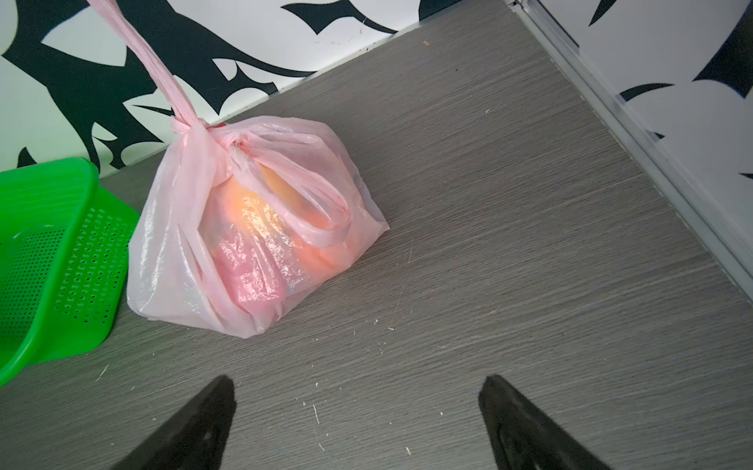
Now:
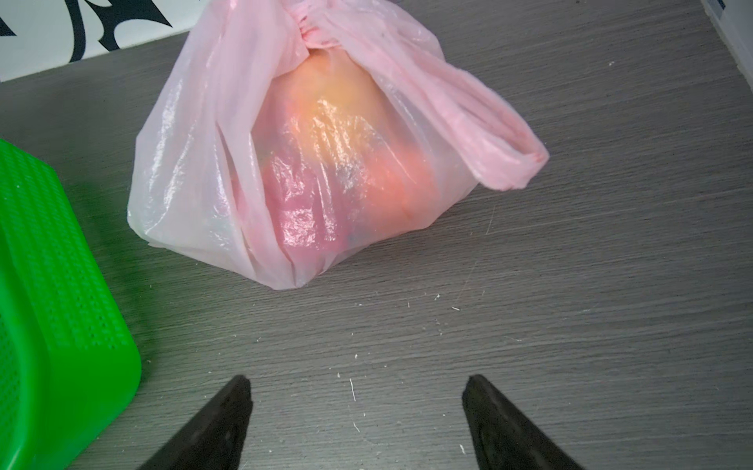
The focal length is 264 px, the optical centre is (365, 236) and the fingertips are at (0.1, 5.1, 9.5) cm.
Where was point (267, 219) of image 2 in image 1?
[221, 285]
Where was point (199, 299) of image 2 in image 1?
[191, 358]
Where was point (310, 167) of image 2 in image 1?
[248, 242]
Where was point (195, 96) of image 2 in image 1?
[167, 207]
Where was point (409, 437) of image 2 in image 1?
[364, 448]
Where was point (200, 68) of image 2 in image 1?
[168, 188]
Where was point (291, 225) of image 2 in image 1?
[242, 286]
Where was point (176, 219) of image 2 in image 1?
[161, 296]
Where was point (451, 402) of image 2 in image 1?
[395, 410]
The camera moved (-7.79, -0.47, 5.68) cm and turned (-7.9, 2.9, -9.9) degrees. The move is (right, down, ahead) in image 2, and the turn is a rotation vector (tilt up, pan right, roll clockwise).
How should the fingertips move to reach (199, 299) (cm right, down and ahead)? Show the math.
Match in image 1: (191, 358)
Lens distortion: small
Corrected for the turn = (191, 358) rotated by (7.9, -2.9, 9.9) degrees = (164, 288)
Shift in x = 164 - 199 = -35 px
Pixels from centre = 164 - 365 = -201 px
Depth = (focal length × move right - pixels from centre × move ahead) / shift = (264 × (-7.79) - (-201) × 5.68) / (-35) = (-2056.56 - (-1141.68)) / (-35) = -914.88 / (-35) = 26.1 cm
Right of the camera ≈ -16.5 cm
Down from the camera ≈ 5.9 cm
From the fingertips = (right, down, depth) - fingertips = (-16.5, 5.9, 26.1) - (0.1, 5.1, 9.5) = (-16.6, 0.8, 16.6) cm
Would the fingertips close on that exact spot? no
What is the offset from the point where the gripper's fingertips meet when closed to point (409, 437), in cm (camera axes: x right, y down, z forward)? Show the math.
Match in image 1: (364, 448)
Lens distortion: small
Corrected for the turn = (364, 448) rotated by (7.9, -2.9, 9.9) degrees = (321, 391)
Shift in x = 321 - 409 = -88 px
Pixels from centre = 321 - 365 = -44 px
Depth = (focal length × move right - pixels from centre × move ahead) / shift = (264 × (-7.79) - (-44) × 5.68) / (-88) = (-2056.56 - (-249.92)) / (-88) = -1806.64 / (-88) = 20.5 cm
Right of the camera ≈ 3.5 cm
Down from the camera ≈ 14.6 cm
From the fingertips = (right, down, depth) - fingertips = (3.5, 14.6, 20.5) - (0.1, 5.1, 9.5) = (3.4, 9.5, 11.0) cm
Would the fingertips close on that exact spot? no
